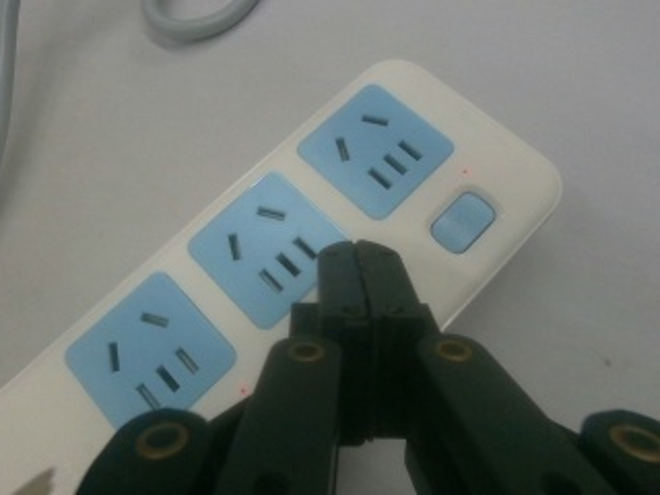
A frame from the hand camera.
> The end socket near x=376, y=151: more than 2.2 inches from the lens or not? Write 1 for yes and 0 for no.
1
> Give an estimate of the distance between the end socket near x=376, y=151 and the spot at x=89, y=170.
4.3 inches
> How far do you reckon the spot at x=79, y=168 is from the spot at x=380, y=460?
Estimated: 5.8 inches.
